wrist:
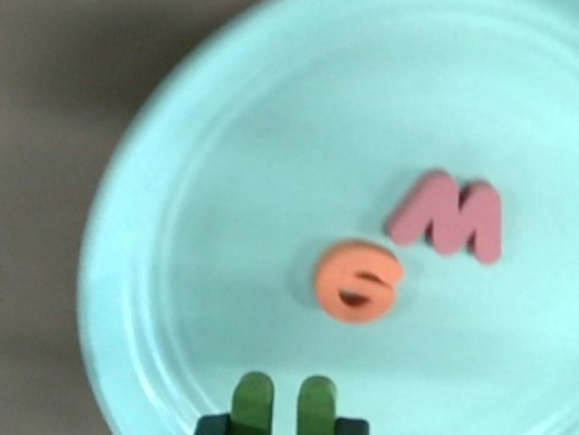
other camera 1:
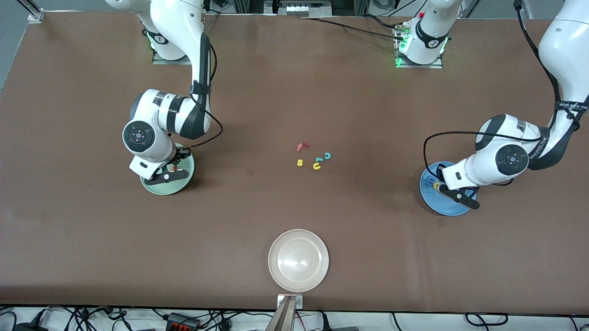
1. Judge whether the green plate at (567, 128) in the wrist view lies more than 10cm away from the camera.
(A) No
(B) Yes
B
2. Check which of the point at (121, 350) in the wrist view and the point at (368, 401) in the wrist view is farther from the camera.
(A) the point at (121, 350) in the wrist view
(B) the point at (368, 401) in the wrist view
B
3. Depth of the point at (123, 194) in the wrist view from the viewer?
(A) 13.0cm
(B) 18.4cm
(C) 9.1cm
B
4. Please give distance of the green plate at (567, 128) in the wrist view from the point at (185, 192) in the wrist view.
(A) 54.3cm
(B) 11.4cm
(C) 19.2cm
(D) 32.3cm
B
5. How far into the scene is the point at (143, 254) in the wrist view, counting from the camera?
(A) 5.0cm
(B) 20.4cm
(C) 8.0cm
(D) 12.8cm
B
